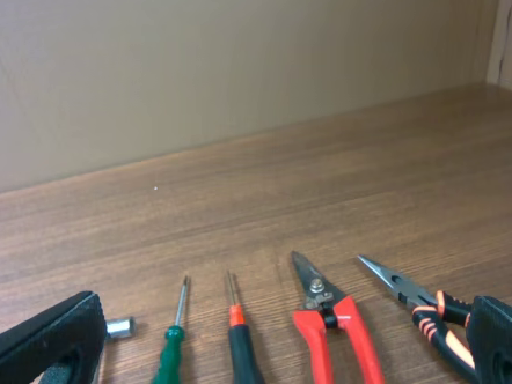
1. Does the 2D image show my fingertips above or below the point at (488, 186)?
Below.
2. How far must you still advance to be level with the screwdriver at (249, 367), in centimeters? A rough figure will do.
11 centimeters.
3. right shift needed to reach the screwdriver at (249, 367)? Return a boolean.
false
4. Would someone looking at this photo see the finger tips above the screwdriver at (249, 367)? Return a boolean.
True.
